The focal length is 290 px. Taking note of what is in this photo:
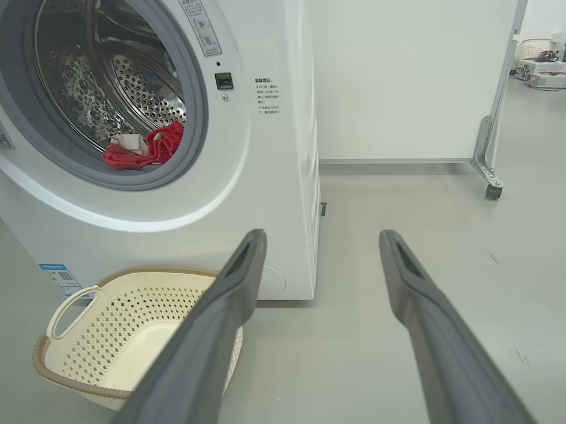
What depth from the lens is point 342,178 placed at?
1161mm

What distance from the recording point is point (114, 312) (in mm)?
567

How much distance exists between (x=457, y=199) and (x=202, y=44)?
88.6cm

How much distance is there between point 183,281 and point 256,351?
0.20 metres

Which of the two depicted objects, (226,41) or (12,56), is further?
(12,56)

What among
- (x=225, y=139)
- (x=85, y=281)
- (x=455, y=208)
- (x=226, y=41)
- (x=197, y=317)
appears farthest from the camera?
(x=455, y=208)

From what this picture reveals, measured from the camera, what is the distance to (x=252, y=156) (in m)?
0.44

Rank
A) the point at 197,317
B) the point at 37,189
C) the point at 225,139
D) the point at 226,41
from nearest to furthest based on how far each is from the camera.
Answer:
1. the point at 197,317
2. the point at 226,41
3. the point at 225,139
4. the point at 37,189

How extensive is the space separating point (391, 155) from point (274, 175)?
0.72 metres

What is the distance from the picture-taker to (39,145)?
1.649 ft

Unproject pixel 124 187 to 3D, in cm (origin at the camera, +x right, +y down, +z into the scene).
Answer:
(-26.8, -4.1, 51.7)

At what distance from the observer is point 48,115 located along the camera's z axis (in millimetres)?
532

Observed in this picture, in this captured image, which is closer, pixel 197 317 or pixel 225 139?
pixel 197 317

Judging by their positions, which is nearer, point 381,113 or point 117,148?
point 117,148

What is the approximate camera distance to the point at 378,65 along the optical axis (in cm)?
89.1

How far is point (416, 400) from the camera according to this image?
423mm

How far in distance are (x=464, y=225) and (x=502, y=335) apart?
0.38 m

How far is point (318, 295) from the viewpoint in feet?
2.13

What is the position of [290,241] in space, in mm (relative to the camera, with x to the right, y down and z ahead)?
(13, 52, 516)

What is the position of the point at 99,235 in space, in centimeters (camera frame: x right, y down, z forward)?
(-33.9, 4.5, 55.9)

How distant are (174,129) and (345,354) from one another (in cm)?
52.0

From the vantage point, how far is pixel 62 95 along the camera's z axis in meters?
0.67

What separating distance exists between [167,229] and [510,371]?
0.65 meters
